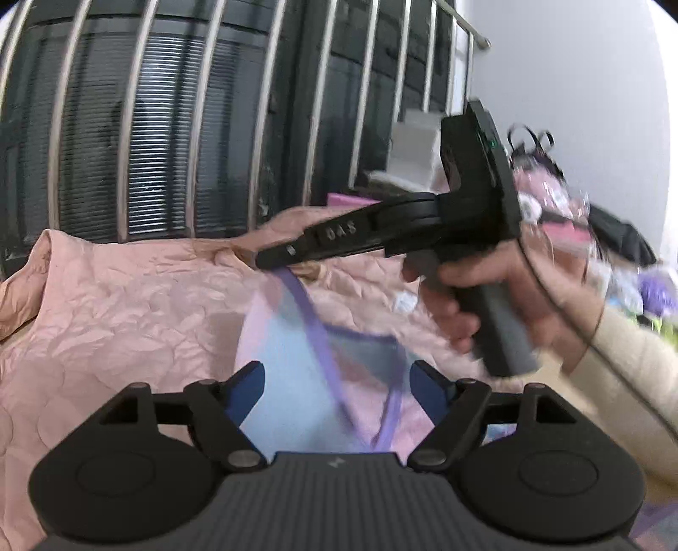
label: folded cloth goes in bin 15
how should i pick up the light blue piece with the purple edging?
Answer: pinch a fold and lift gently
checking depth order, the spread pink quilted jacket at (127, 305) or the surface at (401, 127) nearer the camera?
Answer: The spread pink quilted jacket at (127, 305)
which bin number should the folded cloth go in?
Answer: bin 15
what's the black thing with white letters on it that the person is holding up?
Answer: a handheld device with a cable
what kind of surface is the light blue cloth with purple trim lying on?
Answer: pink quilted bedding
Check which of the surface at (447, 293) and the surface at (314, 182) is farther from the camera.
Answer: The surface at (314, 182)
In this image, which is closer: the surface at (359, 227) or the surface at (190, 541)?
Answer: The surface at (190, 541)
